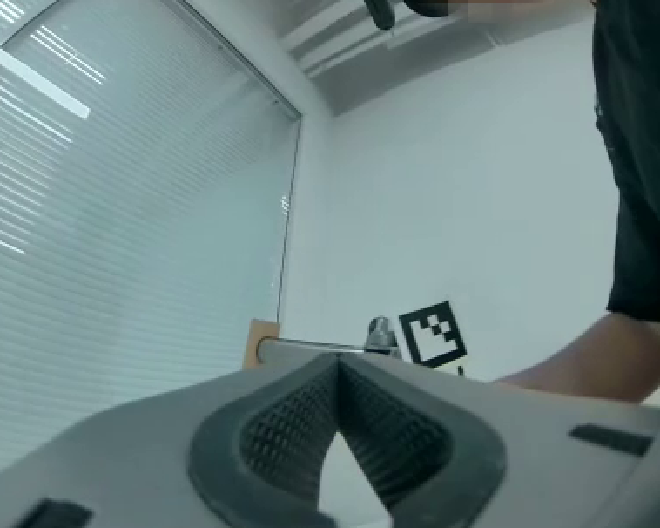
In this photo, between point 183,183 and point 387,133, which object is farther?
point 387,133

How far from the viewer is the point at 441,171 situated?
100.7 cm

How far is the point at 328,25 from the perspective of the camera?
1005 mm

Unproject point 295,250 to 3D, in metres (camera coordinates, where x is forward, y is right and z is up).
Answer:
(1.073, -0.143, 0.056)

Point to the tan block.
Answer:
(255, 338)

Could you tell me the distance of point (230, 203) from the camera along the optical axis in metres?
0.863

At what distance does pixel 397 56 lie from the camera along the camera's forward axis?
131.7cm

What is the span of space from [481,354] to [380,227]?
0.630 metres

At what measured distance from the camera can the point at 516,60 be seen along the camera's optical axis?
869 millimetres

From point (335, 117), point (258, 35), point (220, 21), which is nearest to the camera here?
point (220, 21)

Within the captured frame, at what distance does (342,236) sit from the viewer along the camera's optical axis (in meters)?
1.222

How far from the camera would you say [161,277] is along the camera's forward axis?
2.108 ft

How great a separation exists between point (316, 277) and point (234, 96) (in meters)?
0.852

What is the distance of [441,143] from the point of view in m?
1.030

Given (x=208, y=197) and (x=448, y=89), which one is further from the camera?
(x=448, y=89)

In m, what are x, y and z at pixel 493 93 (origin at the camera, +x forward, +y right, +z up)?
(0.920, 0.757, 0.753)

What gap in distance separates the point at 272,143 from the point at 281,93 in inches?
12.36

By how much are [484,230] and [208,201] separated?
0.964m
